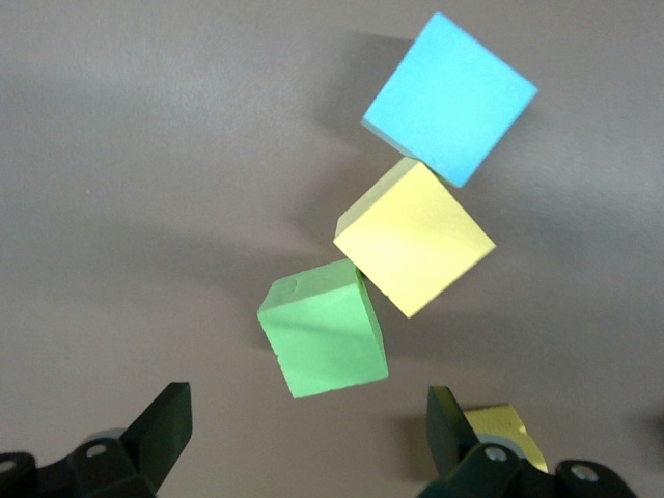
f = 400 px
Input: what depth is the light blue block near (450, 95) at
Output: 19.1 centimetres
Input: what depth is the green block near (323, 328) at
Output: 22.7 centimetres
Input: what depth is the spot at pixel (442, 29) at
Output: 18.4 centimetres
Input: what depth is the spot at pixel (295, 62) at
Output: 24.8 centimetres
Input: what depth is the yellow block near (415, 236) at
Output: 20.8 centimetres
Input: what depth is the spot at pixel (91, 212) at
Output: 27.8 centimetres
